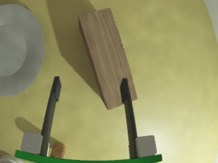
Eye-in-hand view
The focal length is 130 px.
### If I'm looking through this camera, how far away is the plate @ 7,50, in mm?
227 mm

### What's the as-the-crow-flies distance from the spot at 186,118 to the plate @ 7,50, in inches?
20.4 in

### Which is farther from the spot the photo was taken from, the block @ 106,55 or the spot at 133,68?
The spot at 133,68

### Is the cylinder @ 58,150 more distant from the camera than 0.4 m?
No

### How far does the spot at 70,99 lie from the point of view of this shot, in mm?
279 mm

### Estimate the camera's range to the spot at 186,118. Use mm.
366 mm

